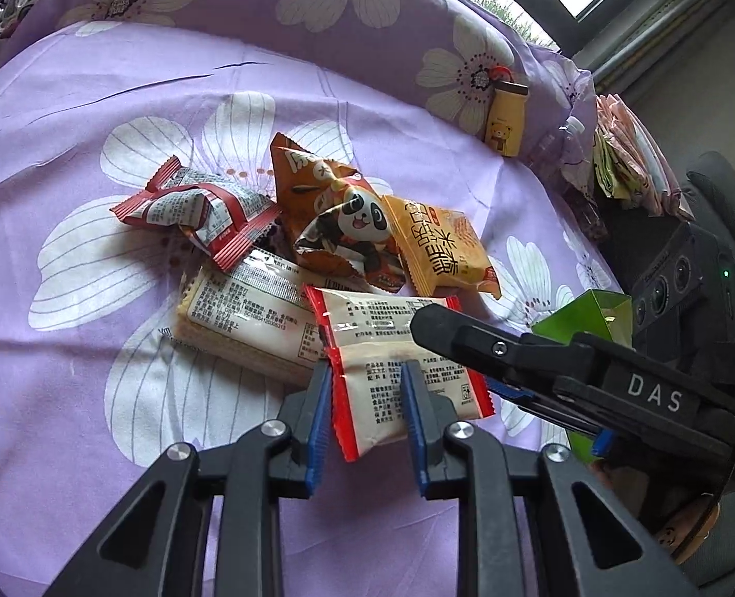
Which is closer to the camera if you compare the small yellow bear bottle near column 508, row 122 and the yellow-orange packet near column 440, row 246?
The yellow-orange packet

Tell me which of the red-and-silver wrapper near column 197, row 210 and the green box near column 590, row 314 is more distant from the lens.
The green box

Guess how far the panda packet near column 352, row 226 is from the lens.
About 156 mm

